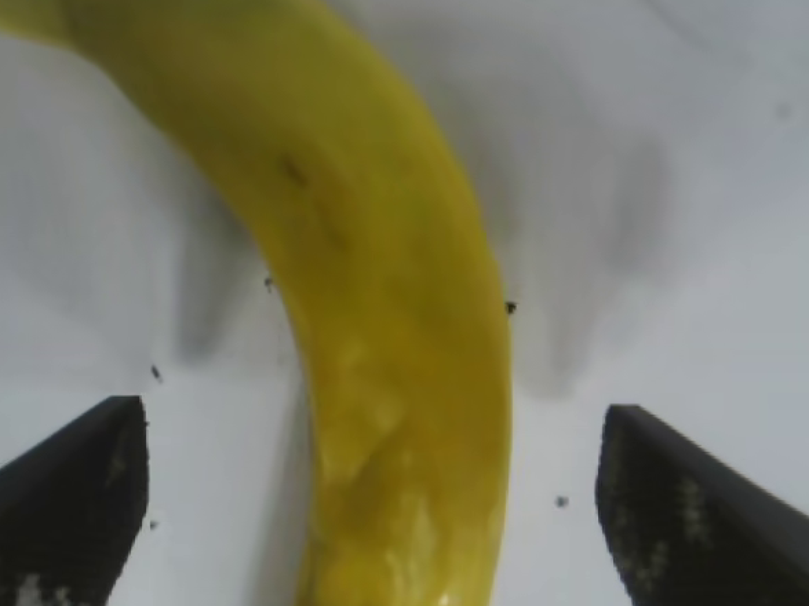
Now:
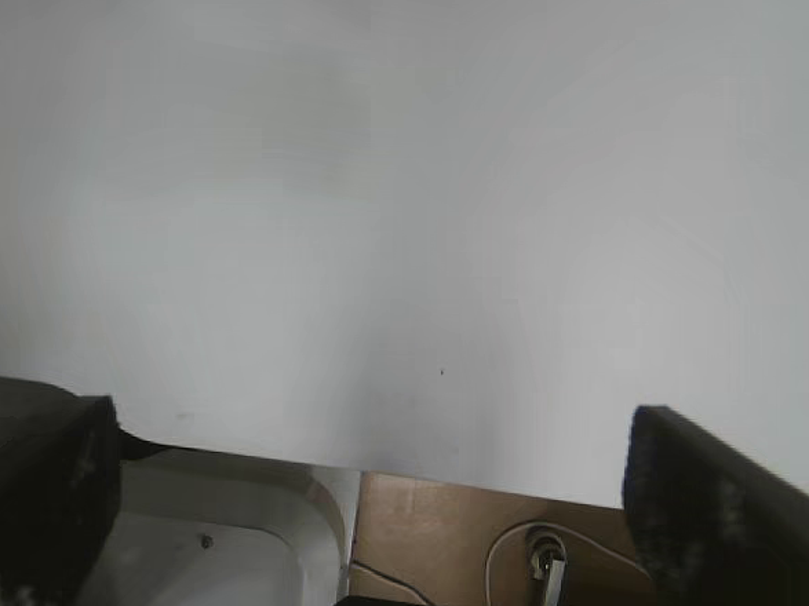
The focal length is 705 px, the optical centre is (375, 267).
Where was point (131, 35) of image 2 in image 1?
out of view
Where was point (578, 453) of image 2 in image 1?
out of view
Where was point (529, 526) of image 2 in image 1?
out of view
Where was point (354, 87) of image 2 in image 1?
out of view
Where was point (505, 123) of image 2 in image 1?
out of view
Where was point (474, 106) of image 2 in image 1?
out of view
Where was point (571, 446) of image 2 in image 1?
out of view
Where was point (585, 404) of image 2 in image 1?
out of view
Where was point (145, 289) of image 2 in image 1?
out of view
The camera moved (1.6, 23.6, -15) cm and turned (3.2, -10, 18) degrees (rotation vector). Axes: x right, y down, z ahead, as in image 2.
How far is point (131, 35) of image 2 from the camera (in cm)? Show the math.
Match in image 1: out of view, so can't triangulate
Depth by eye: about 31.4 cm
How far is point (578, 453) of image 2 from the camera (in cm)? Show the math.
Match in image 1: out of view, so can't triangulate
Depth by eye: about 32.6 cm
